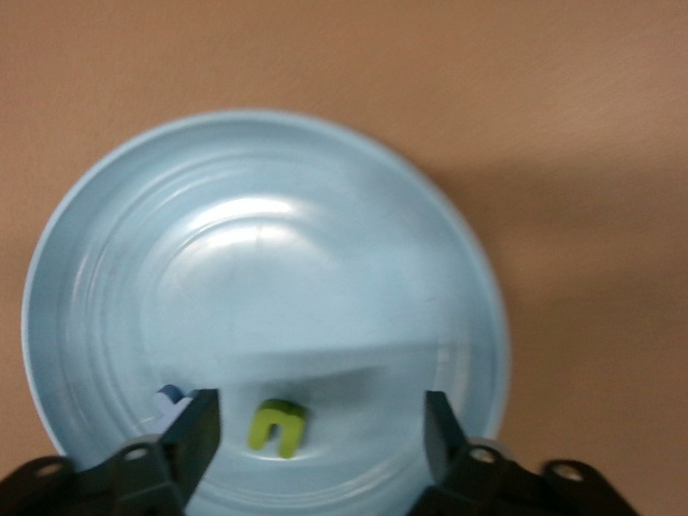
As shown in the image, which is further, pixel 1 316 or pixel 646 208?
pixel 1 316

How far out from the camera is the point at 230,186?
0.174m

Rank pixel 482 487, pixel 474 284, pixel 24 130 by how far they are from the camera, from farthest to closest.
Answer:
pixel 24 130, pixel 474 284, pixel 482 487

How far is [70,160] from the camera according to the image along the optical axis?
0.605 ft

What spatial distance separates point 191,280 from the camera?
18.5cm

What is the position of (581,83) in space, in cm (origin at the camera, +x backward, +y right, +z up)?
(-16.3, 9.2, 7.1)

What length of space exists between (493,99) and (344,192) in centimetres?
7.1

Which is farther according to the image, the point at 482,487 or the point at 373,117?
the point at 373,117

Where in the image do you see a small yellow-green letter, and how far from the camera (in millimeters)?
(281, 421), 186 millimeters

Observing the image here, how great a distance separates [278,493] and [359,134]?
171 millimetres

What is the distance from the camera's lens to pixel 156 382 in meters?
0.196

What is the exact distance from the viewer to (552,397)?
0.186m

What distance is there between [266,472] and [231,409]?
0.036 m

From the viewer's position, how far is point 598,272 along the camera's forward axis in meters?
0.175

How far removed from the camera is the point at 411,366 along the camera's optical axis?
0.184 meters

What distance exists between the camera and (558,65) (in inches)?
6.38

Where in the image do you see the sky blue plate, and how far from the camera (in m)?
(161, 270), 0.185 m

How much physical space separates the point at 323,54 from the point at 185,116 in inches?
2.52

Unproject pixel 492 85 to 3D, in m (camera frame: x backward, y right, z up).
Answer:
(-0.165, 0.058, 0.071)
